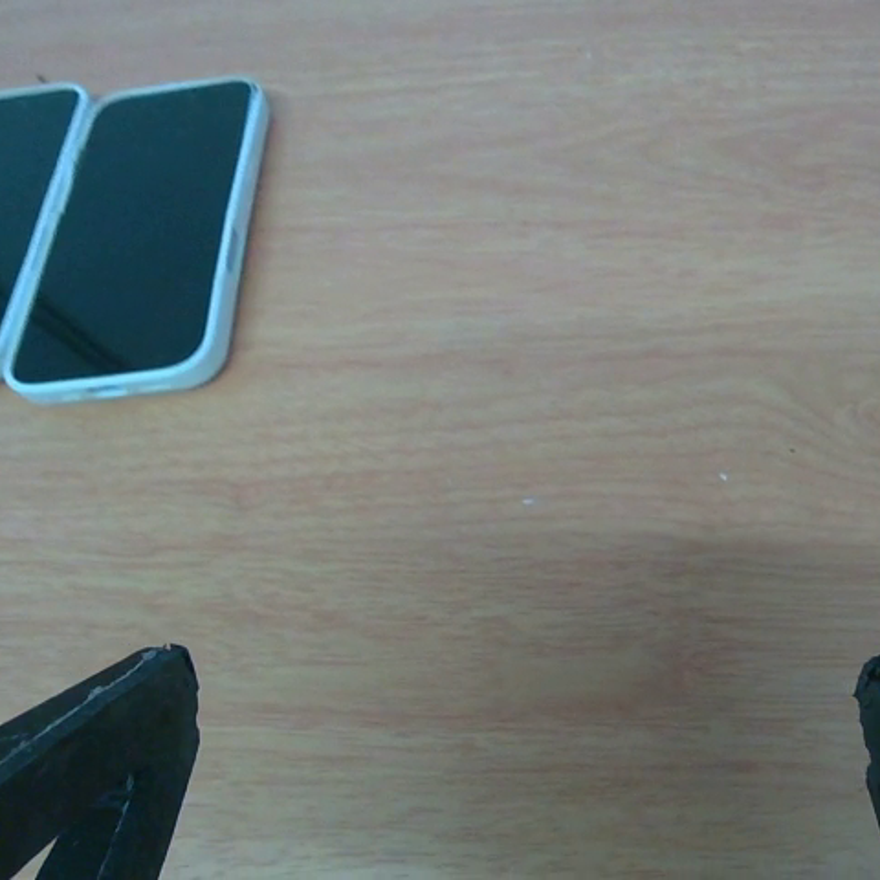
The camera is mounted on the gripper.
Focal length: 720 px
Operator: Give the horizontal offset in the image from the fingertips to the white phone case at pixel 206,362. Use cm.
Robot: 10.6 cm to the left.
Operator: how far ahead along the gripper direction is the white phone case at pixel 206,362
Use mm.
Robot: Approximately 151 mm.
